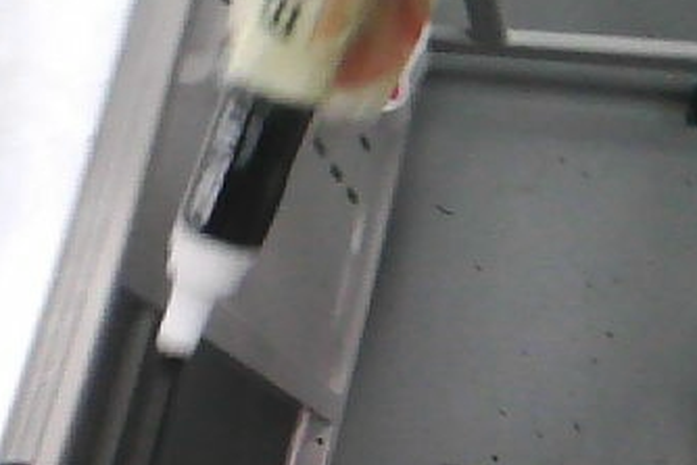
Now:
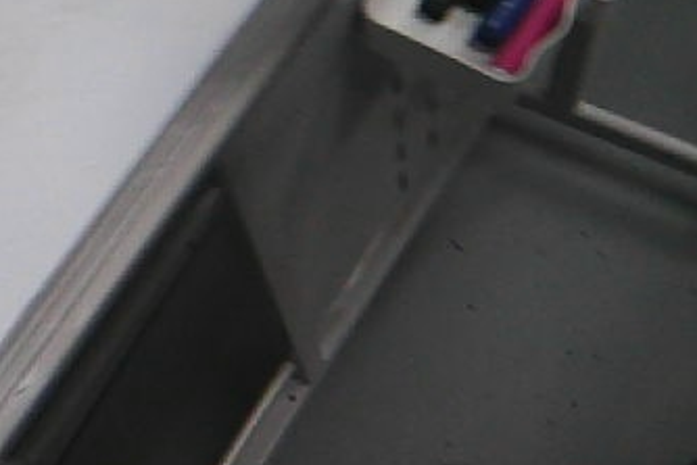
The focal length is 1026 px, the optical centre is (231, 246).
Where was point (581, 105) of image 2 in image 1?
[509, 35]
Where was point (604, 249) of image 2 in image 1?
[586, 169]
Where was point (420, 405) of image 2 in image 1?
[458, 380]
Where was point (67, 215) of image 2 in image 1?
out of view
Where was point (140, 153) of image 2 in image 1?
[29, 358]
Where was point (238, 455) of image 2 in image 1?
out of view
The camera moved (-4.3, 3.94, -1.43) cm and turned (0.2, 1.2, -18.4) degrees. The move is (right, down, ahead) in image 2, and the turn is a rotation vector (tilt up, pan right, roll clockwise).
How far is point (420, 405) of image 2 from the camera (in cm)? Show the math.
Match in image 1: (458, 380)
Lens distortion: small
Without the rotation = (458, 380) rotated by (-0.2, -1.2, 18.4) degrees = (382, 444)
Disparity in y = 444 - 405 = 39 px
Pixels from centre = 444 - 246 = 198 px
Depth = (focal length × move down - pixels from centre × move ahead) / disparity = (1026 × 3.94 - 198 × (-1.43)) / 39 = (4042.44 - (-283.14)) / 39 = 4325.58 / 39 = 110.9 cm
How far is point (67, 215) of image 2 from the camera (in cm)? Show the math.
Match in image 1: out of view, so can't triangulate
Estimated depth ≈ 29.1 cm
